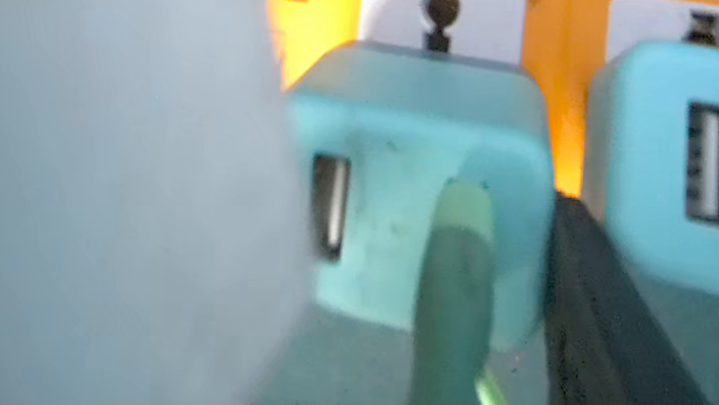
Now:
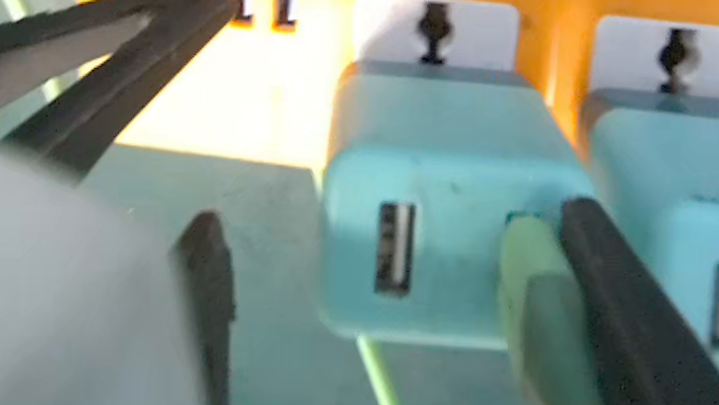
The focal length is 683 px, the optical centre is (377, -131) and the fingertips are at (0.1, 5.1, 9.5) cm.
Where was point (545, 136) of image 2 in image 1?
[523, 112]
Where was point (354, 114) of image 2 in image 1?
[320, 71]
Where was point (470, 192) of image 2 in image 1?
[406, 151]
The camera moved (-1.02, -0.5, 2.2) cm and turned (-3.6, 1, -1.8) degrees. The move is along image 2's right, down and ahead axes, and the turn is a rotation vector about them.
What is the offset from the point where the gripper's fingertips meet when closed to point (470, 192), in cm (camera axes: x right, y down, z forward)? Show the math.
Match in image 1: (406, 151)
Lens distortion: small
Without the rotation = (406, 151) rotated by (3.6, -1, 1.8) degrees = (386, 102)
Disparity in y = 102 − 192 = -90 px
Pixels from centre = 102 − (-131) = 233 px
Depth = (focal length × move down − pixels from centre × move ahead) ÷ disparity = (683 × (-0.5) − 233 × 2.2) ÷ (-90) = (-341.5 − 512.6) ÷ (-90) = -854.1 ÷ (-90) = 9.5 cm
Right of the camera ≈ 1.3 cm
Down from the camera ≈ 4.2 cm
From the fingertips = (right, down, depth) − fingertips = (1.3, 4.2, 9.5) − (0.1, 5.1, 9.5) = (1.2, -0.9, 0.0) cm
Between the fingers? yes
